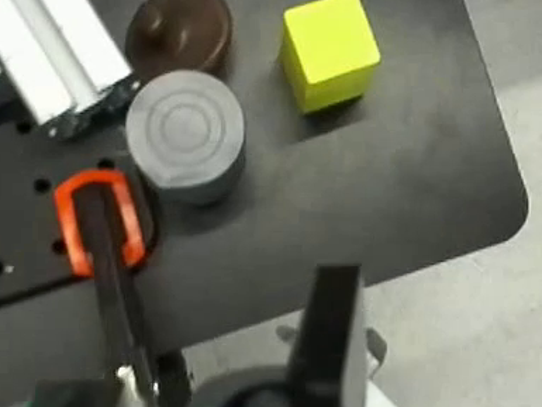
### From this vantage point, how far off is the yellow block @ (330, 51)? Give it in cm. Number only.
40.2

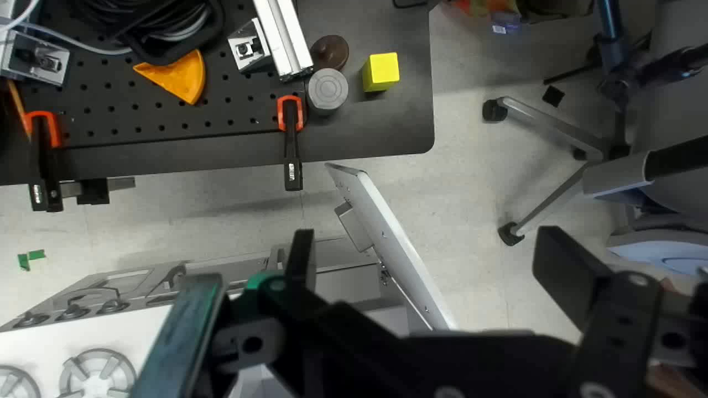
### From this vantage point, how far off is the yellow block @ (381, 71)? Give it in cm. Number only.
43.9

